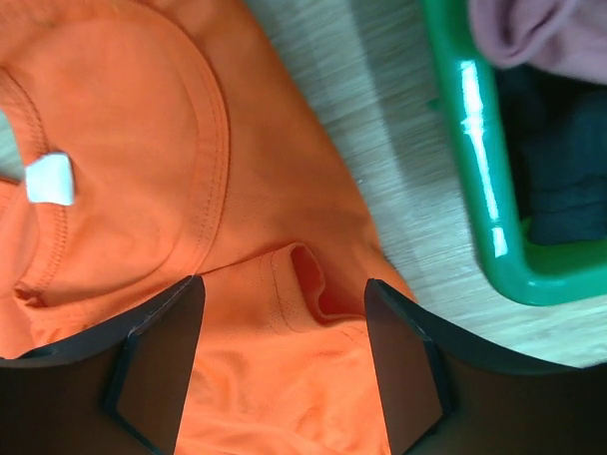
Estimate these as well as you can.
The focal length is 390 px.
Splitting the photo down the middle, which half would be wrong to throw away if the white tag at column 49, row 175 is needed, left or right?

left

Which side of the image is free of the orange cloth at column 211, row 175, left or right?

right

